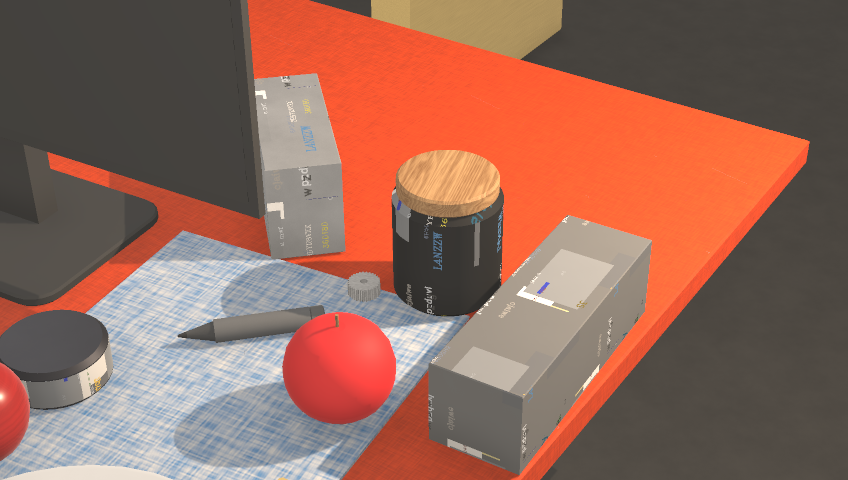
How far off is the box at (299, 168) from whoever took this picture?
From the lens, the box at (299, 168) is about 44.6 inches away.
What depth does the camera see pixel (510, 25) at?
Seen from the camera, pixel (510, 25) lies at a depth of 112.1 inches.
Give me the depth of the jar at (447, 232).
The jar at (447, 232) is at a depth of 41.6 inches.
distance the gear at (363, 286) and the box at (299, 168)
Straight-line distance, the gear at (363, 286) to the box at (299, 168): 4.4 inches.
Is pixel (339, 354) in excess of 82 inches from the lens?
no
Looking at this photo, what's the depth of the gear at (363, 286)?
The distance from the camera to the gear at (363, 286) is 44.3 inches.
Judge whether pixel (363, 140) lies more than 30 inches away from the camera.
yes
